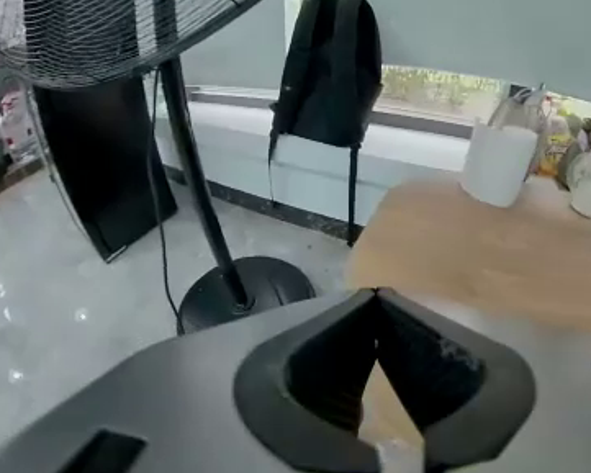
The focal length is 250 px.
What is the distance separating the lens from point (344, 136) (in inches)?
25.58

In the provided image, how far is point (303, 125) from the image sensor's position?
0.740m

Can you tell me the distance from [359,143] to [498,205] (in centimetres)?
43.1

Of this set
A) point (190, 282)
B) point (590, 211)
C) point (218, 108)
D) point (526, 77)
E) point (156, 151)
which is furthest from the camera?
point (218, 108)

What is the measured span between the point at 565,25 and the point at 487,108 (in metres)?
0.381

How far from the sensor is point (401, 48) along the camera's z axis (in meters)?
0.577

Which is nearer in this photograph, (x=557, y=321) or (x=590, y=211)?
(x=557, y=321)

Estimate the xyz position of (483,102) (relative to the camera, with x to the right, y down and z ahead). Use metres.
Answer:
(0.612, -0.431, 0.575)

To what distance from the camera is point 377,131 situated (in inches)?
30.94

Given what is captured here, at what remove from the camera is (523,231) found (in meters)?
0.273

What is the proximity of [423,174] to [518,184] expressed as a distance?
12.37 inches

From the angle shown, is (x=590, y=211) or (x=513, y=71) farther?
(x=513, y=71)

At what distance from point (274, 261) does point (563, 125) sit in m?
0.985

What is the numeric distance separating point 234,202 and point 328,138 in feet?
2.086

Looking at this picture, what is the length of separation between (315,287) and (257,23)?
39.45 inches

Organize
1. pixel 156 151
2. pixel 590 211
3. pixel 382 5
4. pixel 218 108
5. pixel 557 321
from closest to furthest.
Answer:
pixel 557 321
pixel 590 211
pixel 382 5
pixel 156 151
pixel 218 108

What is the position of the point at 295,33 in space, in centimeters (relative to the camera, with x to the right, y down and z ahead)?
(-3.7, -59.4, 59.5)

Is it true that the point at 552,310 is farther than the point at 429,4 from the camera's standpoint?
No

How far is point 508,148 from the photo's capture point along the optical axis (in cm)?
26.8

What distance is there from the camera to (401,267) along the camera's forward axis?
277mm

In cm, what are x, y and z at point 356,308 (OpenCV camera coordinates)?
(2.3, 2.9, 9.8)

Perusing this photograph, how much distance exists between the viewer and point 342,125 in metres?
0.630

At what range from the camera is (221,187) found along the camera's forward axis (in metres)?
1.182
